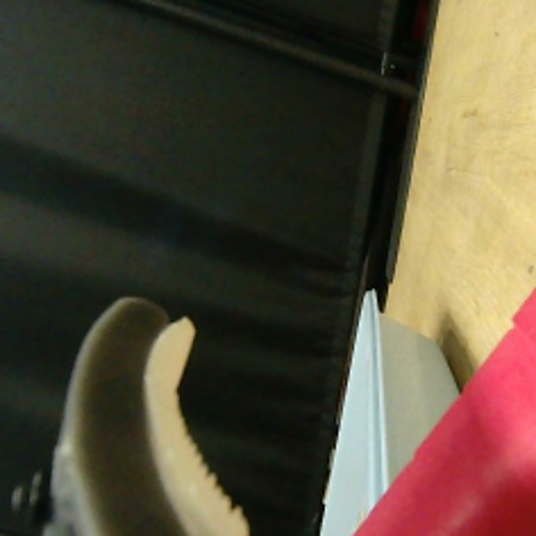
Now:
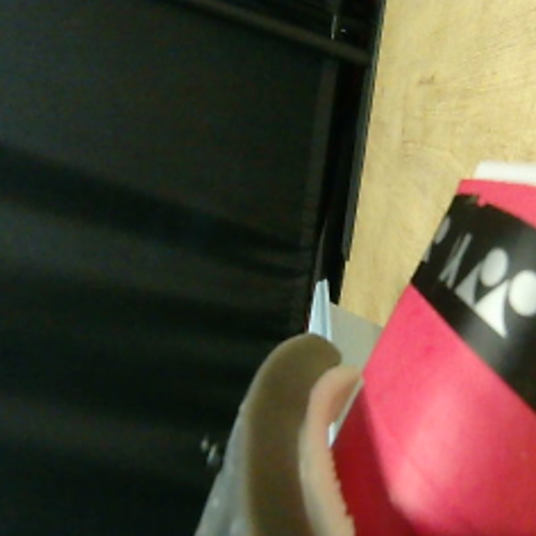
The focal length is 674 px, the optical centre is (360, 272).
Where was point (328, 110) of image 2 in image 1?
[375, 141]
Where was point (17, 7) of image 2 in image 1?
[93, 45]
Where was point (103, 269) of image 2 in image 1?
[160, 287]
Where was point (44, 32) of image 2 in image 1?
[116, 68]
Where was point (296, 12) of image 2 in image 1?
[348, 50]
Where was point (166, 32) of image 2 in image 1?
[227, 69]
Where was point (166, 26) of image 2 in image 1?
[228, 62]
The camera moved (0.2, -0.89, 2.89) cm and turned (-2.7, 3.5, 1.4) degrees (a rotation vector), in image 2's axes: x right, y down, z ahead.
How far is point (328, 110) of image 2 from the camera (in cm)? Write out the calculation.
Same point in image 1: (375, 141)
Lens distortion: small
Without the rotation = (375, 141) rotated by (2.7, -3.5, -1.4) degrees = (330, 108)
Shift in x = 330 - 328 = 2 px, too small to triangulate
Estimated depth ≈ 69.4 cm
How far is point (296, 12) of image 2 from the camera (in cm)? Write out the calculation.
Same point in image 1: (348, 50)
Lens distortion: small
Without the rotation = (348, 50) rotated by (2.7, -3.5, -1.4) degrees = (300, 14)
Shift in x = 300 - 296 = 4 px, too small to triangulate
Estimated depth ≈ 66.1 cm
